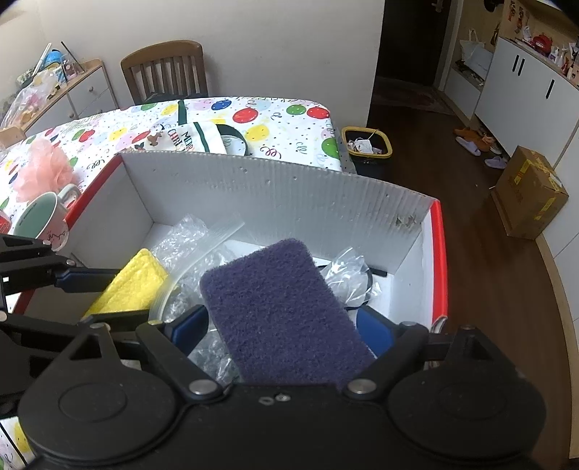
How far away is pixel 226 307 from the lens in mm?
133

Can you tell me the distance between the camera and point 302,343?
129mm

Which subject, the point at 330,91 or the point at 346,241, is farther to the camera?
the point at 330,91

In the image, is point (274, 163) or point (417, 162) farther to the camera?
point (417, 162)

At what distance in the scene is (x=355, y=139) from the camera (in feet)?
3.764

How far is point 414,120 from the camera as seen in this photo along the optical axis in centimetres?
174.4

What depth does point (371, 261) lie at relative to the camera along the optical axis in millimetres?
232

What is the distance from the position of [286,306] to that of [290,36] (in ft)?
3.604

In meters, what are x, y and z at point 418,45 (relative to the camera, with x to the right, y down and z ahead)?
(1.284, -1.914, 1.785)

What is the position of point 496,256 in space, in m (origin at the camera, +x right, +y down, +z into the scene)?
(1.080, 0.052, 1.057)

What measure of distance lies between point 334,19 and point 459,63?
75.40 inches

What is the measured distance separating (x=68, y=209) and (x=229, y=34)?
0.981 metres

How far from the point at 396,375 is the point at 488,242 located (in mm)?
1469

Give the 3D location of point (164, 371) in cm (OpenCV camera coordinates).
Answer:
(-3.4, 3.6, 6.6)

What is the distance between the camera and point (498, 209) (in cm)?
121.0

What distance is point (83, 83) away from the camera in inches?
29.45

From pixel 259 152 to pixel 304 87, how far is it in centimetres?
87.8

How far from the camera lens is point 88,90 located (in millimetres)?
793

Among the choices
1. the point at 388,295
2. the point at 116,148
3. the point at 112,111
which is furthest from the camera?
the point at 112,111

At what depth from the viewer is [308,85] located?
3.311 ft

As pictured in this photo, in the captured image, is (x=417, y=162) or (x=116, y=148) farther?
(x=417, y=162)

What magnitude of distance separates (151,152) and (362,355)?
21.4 centimetres

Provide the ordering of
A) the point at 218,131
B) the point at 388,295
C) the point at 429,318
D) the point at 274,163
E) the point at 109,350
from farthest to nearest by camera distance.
1. the point at 218,131
2. the point at 388,295
3. the point at 274,163
4. the point at 429,318
5. the point at 109,350
